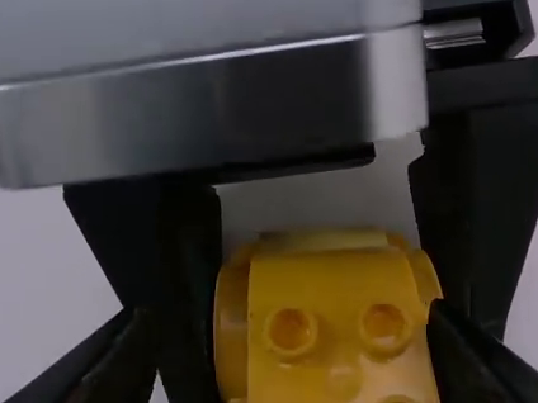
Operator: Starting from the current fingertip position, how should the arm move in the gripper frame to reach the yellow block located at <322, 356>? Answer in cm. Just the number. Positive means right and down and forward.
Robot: (0.6, 0.1, -0.5)
